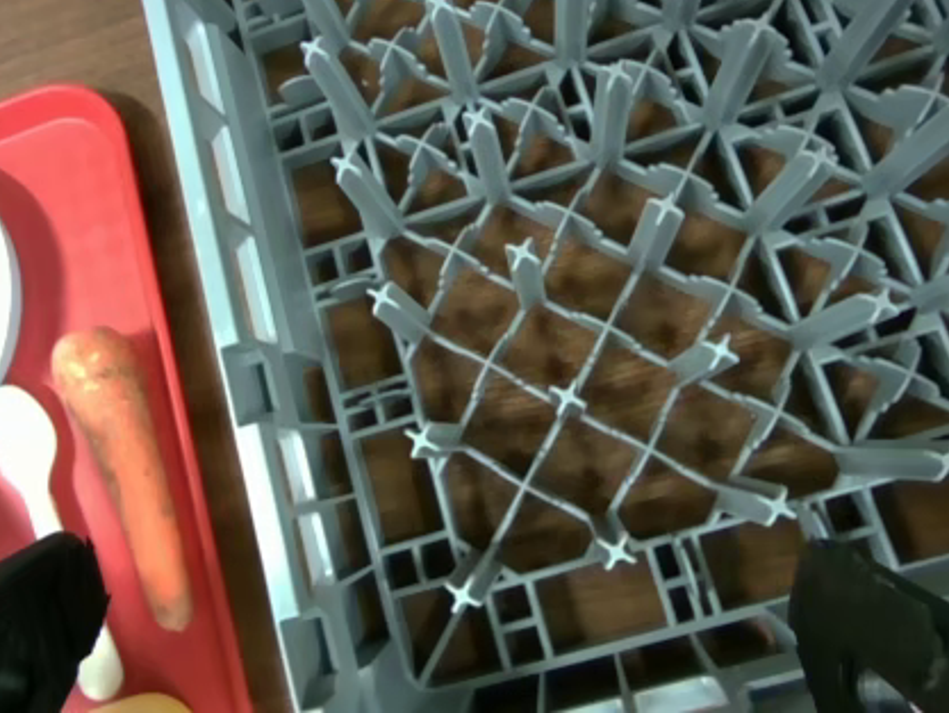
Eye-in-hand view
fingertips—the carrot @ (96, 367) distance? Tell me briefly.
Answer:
Estimated at 29.3 cm.
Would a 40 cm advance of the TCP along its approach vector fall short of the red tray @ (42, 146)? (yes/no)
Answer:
no
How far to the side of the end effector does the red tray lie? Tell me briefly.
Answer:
Probably 22.3 cm to the left.
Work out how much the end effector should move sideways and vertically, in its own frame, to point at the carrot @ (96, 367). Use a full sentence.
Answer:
It's 16.1 cm to the left and 9.8 cm down in the gripper's frame.
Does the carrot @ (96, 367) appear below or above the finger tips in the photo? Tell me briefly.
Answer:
The carrot @ (96, 367) appears above the finger tips in the photo.
